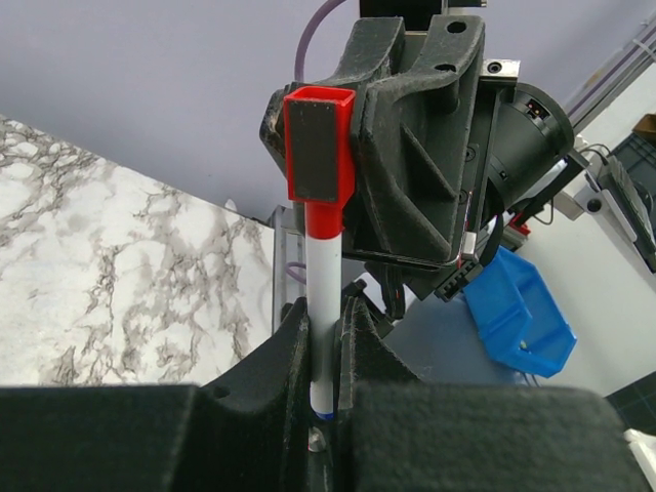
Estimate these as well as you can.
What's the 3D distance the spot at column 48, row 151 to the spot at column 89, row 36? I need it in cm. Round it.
approx 15 centimeters
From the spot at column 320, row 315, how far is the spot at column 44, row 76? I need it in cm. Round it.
Roughly 65 centimeters in a straight line.
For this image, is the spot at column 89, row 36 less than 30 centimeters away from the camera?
nope
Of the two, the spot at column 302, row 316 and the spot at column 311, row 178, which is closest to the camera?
The spot at column 311, row 178, I think.
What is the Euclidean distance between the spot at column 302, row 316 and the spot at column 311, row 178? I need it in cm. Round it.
About 4 centimeters apart.
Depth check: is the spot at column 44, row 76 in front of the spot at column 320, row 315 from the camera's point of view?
nope
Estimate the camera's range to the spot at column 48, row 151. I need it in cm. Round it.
Approximately 57 centimeters.
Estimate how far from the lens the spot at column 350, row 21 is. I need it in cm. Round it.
Roughly 57 centimeters from the viewpoint.
